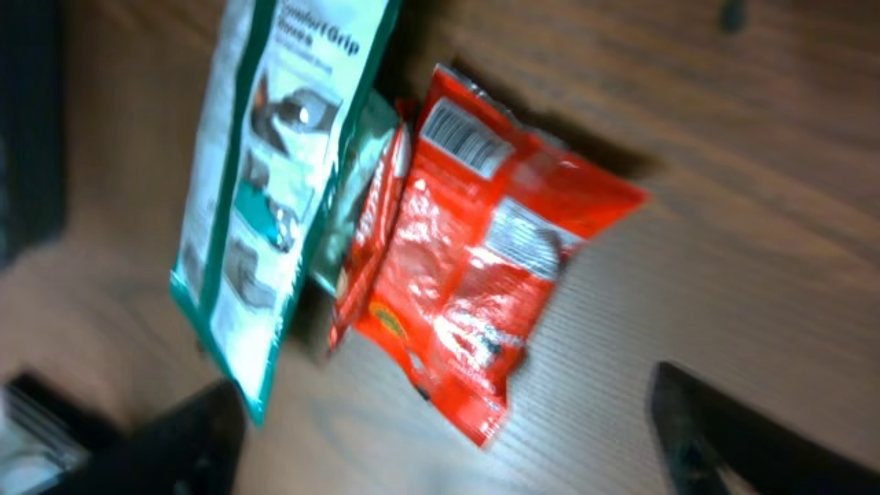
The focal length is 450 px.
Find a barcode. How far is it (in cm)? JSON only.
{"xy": [457, 132], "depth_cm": 20.0}
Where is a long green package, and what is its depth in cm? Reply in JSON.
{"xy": [300, 47], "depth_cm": 19.4}
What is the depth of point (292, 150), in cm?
20.6
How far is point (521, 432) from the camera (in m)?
0.27
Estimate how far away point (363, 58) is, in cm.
18.3
